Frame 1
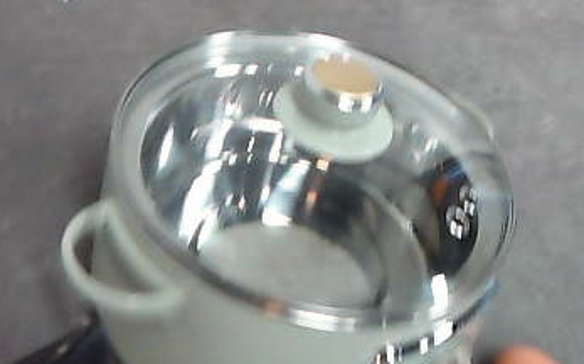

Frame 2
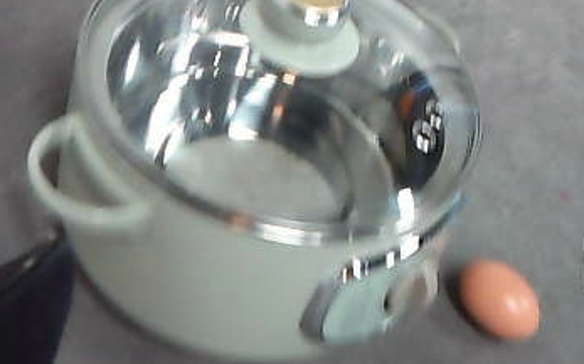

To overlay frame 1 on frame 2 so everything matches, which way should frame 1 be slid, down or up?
up
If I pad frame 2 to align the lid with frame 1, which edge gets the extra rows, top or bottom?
top
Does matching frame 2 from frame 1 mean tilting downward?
yes
